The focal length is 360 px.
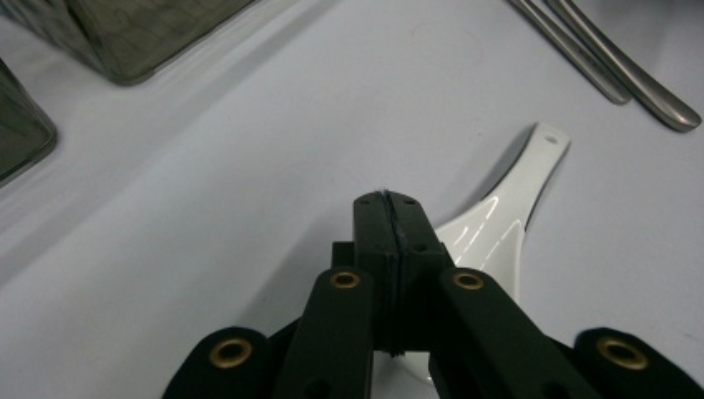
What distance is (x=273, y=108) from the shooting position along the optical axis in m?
0.156

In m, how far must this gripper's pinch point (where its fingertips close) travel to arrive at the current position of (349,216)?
0.025

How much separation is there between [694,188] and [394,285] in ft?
0.577

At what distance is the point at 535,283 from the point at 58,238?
0.546 feet

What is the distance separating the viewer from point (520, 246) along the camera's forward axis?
0.136m

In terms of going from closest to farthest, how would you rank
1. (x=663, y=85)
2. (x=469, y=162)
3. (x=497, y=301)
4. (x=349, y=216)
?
(x=497, y=301)
(x=349, y=216)
(x=469, y=162)
(x=663, y=85)

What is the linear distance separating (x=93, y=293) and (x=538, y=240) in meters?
0.158

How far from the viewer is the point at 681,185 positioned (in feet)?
0.546

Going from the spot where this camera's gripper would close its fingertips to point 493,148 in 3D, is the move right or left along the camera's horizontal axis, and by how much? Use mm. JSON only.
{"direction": "right", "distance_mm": 54}

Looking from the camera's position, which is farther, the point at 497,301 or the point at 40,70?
the point at 40,70

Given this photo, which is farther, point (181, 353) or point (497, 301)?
point (181, 353)

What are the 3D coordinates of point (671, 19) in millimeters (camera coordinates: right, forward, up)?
(210, 236, 118)

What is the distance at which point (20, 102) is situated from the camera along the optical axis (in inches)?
4.49

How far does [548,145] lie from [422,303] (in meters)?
0.122

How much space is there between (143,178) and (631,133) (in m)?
0.223

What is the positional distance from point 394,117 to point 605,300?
0.110m

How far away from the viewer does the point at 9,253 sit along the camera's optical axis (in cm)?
11.4

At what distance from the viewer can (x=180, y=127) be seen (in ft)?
0.476

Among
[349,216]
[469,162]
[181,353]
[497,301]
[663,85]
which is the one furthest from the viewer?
[663,85]

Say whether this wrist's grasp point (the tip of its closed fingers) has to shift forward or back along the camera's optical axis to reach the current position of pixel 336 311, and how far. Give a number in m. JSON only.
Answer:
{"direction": "back", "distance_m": 0.053}

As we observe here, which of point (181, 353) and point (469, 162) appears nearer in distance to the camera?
point (181, 353)

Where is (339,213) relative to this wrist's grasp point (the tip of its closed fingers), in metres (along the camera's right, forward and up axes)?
(-0.014, 0.023, 0.002)

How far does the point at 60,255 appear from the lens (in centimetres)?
11.6

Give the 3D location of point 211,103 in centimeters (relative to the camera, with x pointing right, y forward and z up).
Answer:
(-6.0, 15.3, 4.1)

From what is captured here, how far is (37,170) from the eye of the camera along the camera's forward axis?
128 mm

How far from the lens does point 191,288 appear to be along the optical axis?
116mm

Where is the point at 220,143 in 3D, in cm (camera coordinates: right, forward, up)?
(-5.3, 14.4, 2.2)
